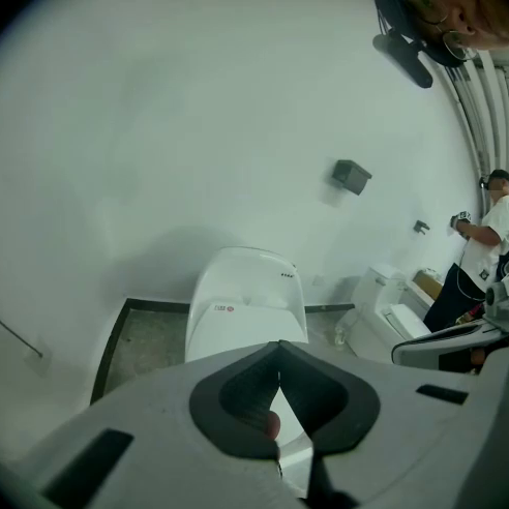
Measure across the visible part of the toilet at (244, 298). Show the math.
True size ~ 39.9 cm
Opposite edges: (191, 307), (301, 289)
Size in the image = sqrt((301 - 191)**2 + (307 - 289)**2) = 111 px
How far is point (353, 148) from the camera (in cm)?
66.7
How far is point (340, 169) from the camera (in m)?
0.68
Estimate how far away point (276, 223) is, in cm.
78.4
